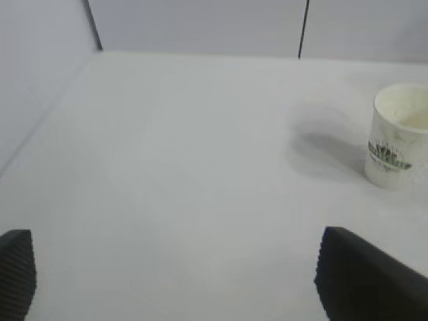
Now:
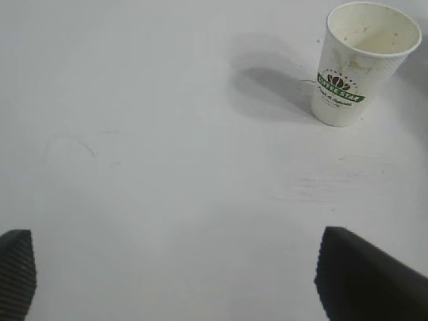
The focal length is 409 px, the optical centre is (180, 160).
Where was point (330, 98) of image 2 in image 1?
[380, 163]
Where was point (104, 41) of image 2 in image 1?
[185, 107]
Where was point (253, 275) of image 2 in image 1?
[301, 314]
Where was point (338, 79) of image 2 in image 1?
[385, 149]
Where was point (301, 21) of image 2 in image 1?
[360, 93]
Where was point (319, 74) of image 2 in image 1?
[370, 143]
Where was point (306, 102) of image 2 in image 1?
[360, 166]
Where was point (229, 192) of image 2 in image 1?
[284, 241]
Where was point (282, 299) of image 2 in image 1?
out of view
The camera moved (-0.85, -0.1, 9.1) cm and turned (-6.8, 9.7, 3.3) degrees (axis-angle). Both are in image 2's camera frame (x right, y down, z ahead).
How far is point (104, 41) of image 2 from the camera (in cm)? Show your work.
Match in image 1: (185, 107)
Lens distortion: small
Corrected for the turn = (185, 107) rotated by (6.8, -9.7, -3.3) degrees = (110, 57)
Parallax in y = 57 - 41 = 16 px
Pixels from centre = 57 - 160 = -103 px
Depth = (focal length * move down - pixels from centre * move ahead) / parallax = (409 * (-0.1) - (-103) * 9.1) / 16 = (-40.9 - (-937.3)) / 16 = 896.4 / 16 = 56.0 cm
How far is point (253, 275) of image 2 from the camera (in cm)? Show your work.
Match in image 1: (301, 314)
Lens distortion: small
Corrected for the turn = (301, 314) rotated by (6.8, -9.7, -3.3) degrees = (232, 252)
Parallax in y = 252 - 275 = -23 px
Pixels from centre = 252 - 160 = 92 px
Depth = (focal length * move down - pixels from centre * move ahead) / parallax = (409 * (-0.1) - 92 * 9.1) / (-23) = (-40.9 - 837.2) / (-23) = -878.1 / (-23) = 38.2 cm
